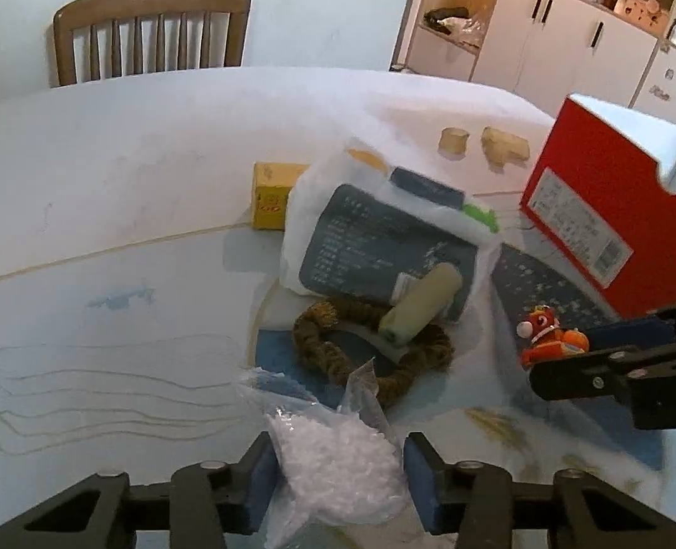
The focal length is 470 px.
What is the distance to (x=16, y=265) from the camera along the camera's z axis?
228 millimetres

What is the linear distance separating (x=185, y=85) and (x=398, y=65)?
2825 mm

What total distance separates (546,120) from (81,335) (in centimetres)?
63.7

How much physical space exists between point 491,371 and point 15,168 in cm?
36.8

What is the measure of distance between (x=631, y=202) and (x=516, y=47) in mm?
2400

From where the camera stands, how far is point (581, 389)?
160mm

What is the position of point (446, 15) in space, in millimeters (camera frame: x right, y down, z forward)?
(707, -1756, 2730)

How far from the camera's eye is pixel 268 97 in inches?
17.57

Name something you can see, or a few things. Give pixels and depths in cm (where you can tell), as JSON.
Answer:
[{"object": "red shoe box", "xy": [640, 215], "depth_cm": 27.1}, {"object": "small yellow box", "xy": [272, 203], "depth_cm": 27.6}, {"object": "wooden chair", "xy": [153, 34], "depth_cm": 95.1}, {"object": "brown braided ring", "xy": [372, 346]}, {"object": "white-and-dark blue package", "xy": [384, 234], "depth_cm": 23.8}, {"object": "white table", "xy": [34, 197], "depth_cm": 27.7}]

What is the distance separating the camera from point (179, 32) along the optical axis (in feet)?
3.17

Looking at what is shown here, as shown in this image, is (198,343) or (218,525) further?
(198,343)

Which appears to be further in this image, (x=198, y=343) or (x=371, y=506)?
(x=198, y=343)

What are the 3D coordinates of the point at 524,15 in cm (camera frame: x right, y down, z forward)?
(98.0, -142.6, 209.6)

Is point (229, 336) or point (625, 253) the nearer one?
point (229, 336)

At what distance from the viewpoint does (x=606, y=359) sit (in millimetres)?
152

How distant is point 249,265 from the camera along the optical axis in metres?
0.26

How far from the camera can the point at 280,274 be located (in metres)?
0.26

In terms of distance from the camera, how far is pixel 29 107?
1.243 ft
